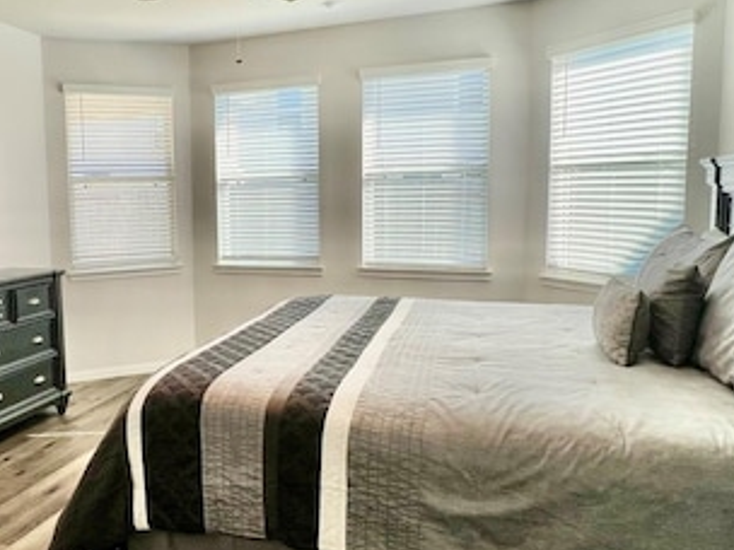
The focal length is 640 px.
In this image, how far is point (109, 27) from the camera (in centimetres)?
427

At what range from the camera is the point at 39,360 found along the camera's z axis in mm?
3722

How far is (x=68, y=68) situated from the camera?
450 centimetres

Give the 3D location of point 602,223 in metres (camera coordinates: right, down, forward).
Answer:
(1.36, -0.33, 4.29)

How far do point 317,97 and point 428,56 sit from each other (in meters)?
0.86

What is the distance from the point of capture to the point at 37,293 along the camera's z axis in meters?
3.68

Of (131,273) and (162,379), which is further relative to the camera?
(131,273)

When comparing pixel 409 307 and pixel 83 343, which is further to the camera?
pixel 83 343

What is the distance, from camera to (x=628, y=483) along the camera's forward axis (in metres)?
1.68

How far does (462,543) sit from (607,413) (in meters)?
0.51

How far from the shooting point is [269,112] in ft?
16.6

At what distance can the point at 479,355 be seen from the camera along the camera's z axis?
2.45m

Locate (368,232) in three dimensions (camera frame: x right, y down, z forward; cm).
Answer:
(-4, -34, 503)

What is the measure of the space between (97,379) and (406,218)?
2.74m

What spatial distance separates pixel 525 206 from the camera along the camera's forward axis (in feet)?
15.7

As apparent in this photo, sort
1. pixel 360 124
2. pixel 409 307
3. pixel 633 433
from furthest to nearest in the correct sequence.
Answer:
pixel 360 124, pixel 409 307, pixel 633 433

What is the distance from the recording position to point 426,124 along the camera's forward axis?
15.9ft

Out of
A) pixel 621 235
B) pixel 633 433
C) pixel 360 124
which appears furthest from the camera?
pixel 360 124

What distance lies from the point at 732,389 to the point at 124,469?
180 cm

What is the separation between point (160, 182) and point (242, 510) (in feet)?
12.4

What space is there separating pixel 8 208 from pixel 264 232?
2002 millimetres

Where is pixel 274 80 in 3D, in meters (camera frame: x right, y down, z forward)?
(-0.77, -1.54, 4.96)

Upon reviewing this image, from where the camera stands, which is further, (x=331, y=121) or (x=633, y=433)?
(x=331, y=121)
